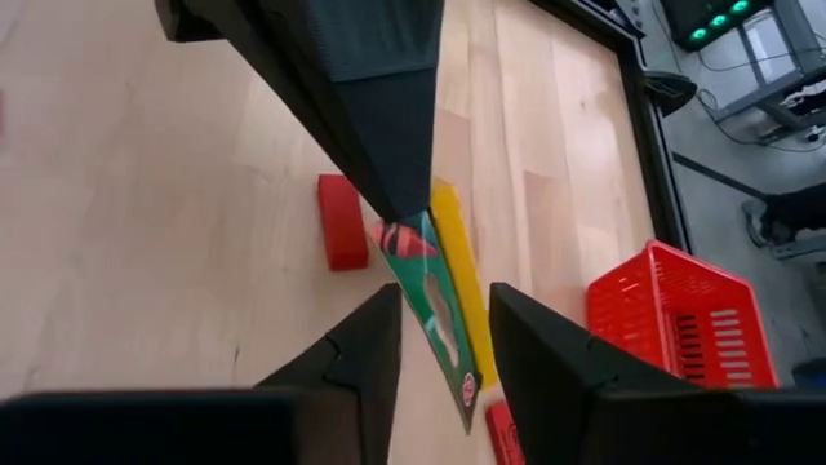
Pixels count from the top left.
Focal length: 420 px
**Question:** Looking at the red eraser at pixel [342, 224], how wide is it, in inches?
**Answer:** 0.8in

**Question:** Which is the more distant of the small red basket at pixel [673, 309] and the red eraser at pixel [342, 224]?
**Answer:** the small red basket

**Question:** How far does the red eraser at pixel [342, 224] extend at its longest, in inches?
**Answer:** 2.0in

